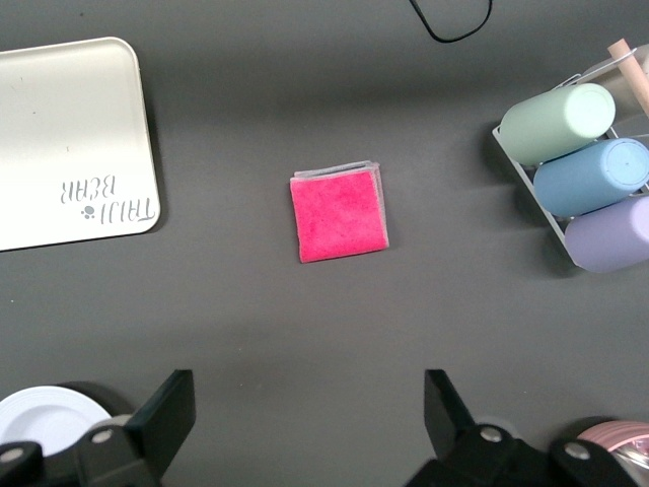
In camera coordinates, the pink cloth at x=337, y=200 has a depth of 20.7 inches.
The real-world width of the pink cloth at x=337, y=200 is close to 4.6 inches.
